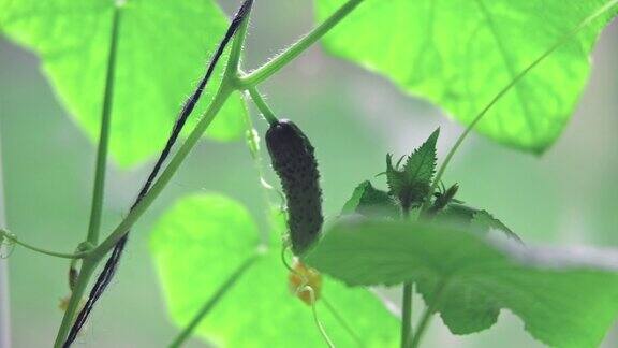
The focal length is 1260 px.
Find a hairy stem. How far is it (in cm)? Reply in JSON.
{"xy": [104, 136], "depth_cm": 65.5}
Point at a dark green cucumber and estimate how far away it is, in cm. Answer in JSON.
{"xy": [297, 182], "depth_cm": 59.4}
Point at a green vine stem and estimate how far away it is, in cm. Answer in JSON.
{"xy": [262, 105], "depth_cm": 61.4}
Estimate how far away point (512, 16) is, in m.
0.737
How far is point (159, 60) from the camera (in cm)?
82.5
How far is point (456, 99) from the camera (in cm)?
78.9
